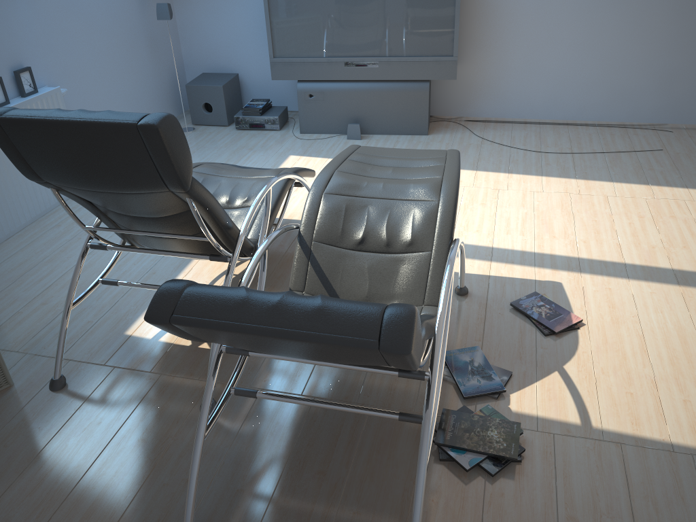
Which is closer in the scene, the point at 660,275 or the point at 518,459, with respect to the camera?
the point at 518,459

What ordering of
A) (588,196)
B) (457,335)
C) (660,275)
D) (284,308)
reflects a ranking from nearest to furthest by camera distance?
(284,308) → (457,335) → (660,275) → (588,196)

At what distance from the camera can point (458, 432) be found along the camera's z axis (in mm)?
2355

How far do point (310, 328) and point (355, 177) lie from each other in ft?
5.12

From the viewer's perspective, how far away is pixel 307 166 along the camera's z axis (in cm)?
501

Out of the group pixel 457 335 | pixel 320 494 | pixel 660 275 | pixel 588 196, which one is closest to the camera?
pixel 320 494

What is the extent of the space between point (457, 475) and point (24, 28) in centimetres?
413

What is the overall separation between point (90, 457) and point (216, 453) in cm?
50

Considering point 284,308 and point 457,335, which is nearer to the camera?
point 284,308

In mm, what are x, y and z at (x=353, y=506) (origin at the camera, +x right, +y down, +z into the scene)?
(18, 878, 2154)

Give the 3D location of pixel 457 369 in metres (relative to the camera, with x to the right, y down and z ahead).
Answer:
(0.49, 0.49, 2.72)

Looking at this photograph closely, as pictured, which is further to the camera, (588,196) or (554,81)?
(554,81)

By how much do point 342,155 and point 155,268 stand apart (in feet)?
4.51

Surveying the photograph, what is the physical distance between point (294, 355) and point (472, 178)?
10.7ft

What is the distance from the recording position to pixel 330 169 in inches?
119

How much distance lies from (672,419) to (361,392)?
128 cm

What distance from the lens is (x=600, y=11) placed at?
202 inches

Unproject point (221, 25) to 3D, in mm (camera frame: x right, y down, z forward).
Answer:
(-1264, -2348, 6009)

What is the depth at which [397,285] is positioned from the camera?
265 centimetres

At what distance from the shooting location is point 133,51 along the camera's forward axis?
5463mm

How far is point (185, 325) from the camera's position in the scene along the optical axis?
1617mm

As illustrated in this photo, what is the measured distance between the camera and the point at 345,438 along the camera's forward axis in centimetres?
243

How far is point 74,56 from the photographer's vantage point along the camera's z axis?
4733 millimetres
